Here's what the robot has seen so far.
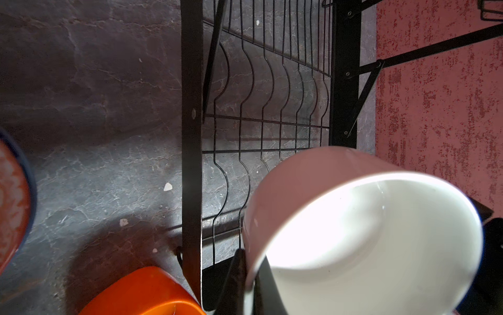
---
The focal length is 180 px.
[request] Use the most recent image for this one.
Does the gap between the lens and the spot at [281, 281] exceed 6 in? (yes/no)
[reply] no
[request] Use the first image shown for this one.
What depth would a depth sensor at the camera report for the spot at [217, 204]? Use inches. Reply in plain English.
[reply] Around 9.1 in.
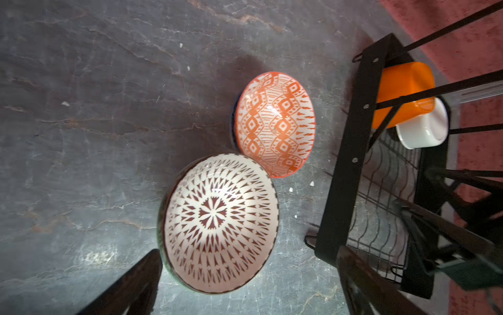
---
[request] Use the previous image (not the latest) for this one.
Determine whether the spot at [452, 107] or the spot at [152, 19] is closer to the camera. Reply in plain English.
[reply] The spot at [152, 19] is nearer the lens.
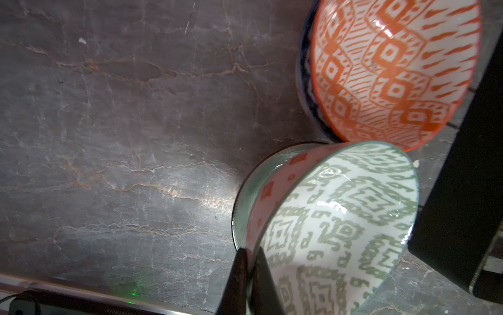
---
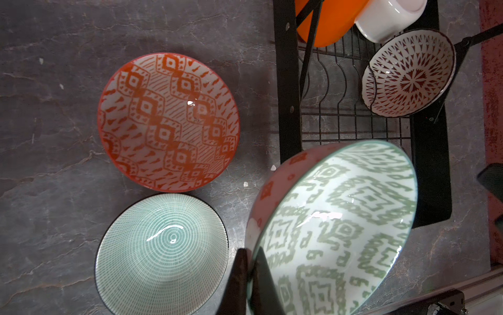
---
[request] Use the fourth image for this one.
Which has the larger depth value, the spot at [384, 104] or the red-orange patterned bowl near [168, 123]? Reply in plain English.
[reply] That's the spot at [384, 104].
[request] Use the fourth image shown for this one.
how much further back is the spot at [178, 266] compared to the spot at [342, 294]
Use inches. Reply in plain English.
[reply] Approximately 3.0 in.
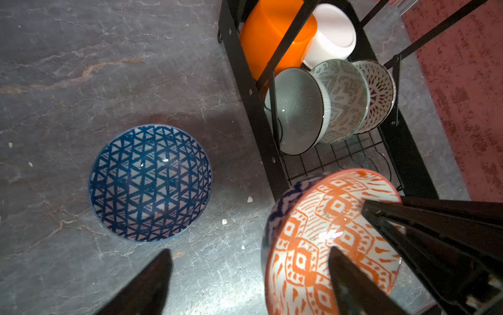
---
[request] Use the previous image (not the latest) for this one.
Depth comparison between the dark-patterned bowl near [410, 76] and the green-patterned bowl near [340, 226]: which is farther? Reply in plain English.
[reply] My answer is the dark-patterned bowl.
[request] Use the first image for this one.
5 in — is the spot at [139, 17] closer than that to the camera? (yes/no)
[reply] no
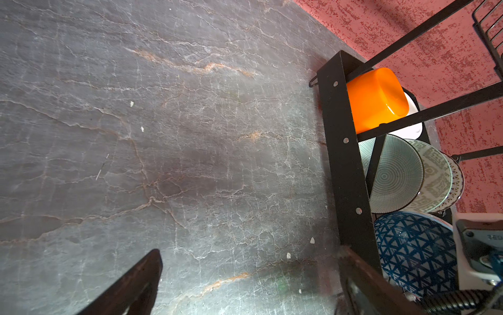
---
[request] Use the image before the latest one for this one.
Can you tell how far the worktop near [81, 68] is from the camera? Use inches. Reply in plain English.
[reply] Roughly 9.5 in from the viewpoint.
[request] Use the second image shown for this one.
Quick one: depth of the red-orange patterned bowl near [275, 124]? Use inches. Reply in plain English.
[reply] It's 10.3 in away.
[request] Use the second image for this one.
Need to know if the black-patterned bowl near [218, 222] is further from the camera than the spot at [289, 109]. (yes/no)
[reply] no
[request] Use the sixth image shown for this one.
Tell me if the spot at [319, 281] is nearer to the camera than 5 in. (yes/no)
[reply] no
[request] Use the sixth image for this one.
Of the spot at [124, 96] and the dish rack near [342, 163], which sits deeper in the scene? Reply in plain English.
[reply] the dish rack near [342, 163]
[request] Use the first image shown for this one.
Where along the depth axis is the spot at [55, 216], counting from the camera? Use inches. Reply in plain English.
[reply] 5.6 in or so.
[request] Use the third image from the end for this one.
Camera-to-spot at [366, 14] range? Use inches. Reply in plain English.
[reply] Depth: 10.8 in.
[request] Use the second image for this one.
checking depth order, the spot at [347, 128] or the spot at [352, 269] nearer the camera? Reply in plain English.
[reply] The spot at [352, 269] is closer to the camera.
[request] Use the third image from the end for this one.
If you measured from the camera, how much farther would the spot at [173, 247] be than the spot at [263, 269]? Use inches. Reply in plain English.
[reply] The spot at [173, 247] sits 5.2 in further back.
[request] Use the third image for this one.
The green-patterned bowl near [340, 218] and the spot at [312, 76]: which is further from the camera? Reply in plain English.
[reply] The green-patterned bowl near [340, 218] is further.
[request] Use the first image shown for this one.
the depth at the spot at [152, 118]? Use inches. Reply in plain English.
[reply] About 7.1 in from the camera.
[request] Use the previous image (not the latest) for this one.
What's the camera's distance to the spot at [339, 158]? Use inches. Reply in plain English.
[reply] The depth is 12.5 in.
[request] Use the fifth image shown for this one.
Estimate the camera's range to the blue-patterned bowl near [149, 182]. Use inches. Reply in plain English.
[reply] I'd estimate 8.9 in.
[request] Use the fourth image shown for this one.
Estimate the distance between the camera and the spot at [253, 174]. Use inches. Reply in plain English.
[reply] I'd say 10.1 in.
